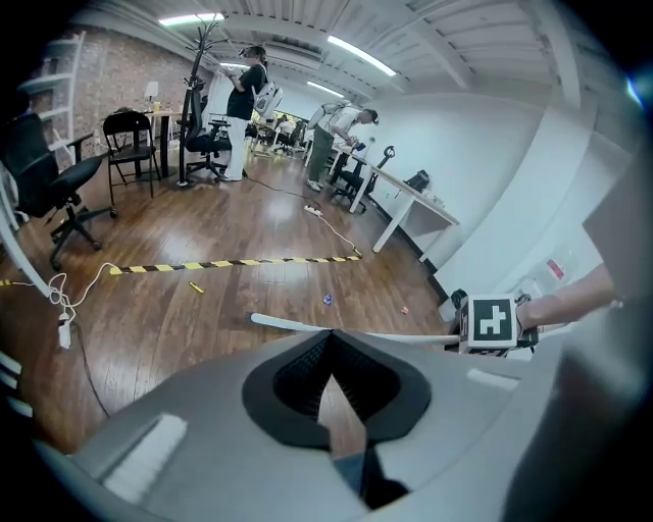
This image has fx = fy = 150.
(1) How far does the camera sit from pixel (329, 179) in metres?
Solution: 3.373
(2) How far does the camera sit from pixel (271, 241) in metres?
Solution: 1.163
(3) How far does the camera sit from pixel (361, 127) in metres?
Solution: 3.850
(4) How far does the camera sit from pixel (216, 211) in metres?
Solution: 1.150
(5) How far does the camera sit from pixel (187, 204) in metres?
Solution: 1.056
(6) How far does the camera sit from pixel (374, 276) in metres?
Solution: 1.342
(7) need distance pixel (224, 288) to pixel (329, 179)
(Unit: metres)
Solution: 3.341
